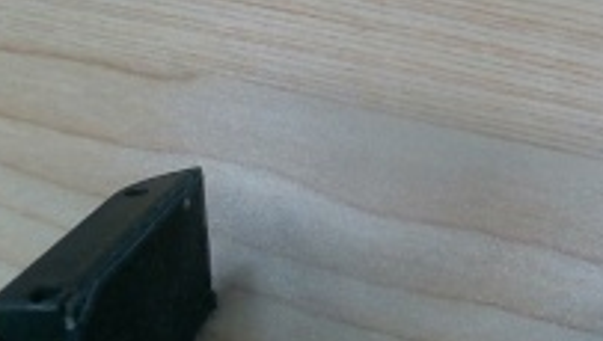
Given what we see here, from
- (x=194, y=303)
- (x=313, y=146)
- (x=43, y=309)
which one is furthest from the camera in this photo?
(x=313, y=146)

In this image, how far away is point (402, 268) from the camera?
0.342 feet

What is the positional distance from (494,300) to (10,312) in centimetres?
6.8

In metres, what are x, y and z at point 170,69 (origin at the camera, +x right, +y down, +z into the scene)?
(-0.025, -0.019, 0.130)

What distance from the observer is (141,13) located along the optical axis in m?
0.138

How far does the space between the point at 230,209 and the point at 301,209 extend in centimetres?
1.2

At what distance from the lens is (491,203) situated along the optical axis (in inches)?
4.23

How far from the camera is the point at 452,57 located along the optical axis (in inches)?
4.84

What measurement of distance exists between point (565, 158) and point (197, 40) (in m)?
0.075

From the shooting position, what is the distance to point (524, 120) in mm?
114

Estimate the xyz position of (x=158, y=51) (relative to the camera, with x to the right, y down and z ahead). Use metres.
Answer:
(-0.027, -0.023, 0.132)

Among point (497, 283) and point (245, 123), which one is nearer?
point (497, 283)

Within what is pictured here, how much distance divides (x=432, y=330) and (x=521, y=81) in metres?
0.051

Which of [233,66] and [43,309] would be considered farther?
[233,66]

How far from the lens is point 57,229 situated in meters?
0.116

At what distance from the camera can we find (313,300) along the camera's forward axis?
10.4 centimetres

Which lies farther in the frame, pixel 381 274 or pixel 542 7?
pixel 542 7

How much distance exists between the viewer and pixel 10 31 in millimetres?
139

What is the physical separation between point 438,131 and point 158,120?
51 millimetres

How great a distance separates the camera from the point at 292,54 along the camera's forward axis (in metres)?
0.128

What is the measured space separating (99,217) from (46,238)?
0.043m

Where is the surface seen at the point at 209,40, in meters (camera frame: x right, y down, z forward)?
(-0.018, -0.026, 0.132)

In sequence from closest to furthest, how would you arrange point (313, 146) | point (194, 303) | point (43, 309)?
1. point (43, 309)
2. point (194, 303)
3. point (313, 146)
